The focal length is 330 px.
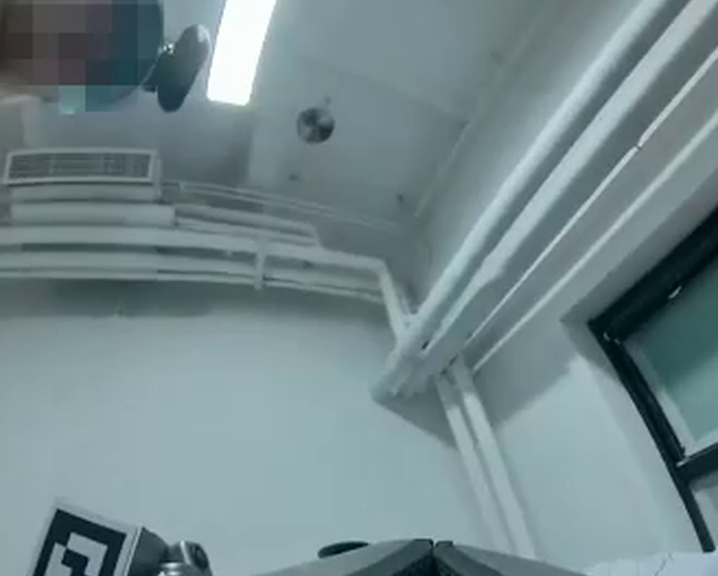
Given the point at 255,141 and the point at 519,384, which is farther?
the point at 255,141

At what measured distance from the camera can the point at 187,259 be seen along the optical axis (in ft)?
6.237

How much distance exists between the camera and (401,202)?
8.447 ft

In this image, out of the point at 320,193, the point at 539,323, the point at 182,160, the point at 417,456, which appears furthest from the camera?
the point at 320,193

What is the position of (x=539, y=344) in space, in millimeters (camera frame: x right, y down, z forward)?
(892, 257, 1467)

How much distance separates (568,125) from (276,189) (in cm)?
189.2

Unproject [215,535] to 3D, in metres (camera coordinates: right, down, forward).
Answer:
(-0.707, 1.045, 1.213)

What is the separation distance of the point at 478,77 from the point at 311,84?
3.307ft

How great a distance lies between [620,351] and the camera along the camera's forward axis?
4.143 feet

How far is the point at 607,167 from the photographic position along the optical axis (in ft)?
3.294

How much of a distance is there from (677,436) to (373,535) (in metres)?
1.578

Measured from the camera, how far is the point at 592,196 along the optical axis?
1.139 meters

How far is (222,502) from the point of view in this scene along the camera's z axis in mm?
1331

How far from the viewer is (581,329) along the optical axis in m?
1.384

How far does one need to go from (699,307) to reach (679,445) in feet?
2.101

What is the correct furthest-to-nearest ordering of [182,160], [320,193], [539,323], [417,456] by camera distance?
[320,193]
[182,160]
[417,456]
[539,323]

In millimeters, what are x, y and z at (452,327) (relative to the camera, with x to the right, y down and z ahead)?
(463, 189, 1616)

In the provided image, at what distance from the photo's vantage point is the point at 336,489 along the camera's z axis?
151.4cm

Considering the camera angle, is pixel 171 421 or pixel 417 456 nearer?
pixel 171 421

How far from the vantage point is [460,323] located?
1589 mm

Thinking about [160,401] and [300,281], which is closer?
[160,401]

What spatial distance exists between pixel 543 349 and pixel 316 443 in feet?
4.288

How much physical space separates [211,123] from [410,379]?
6.493ft
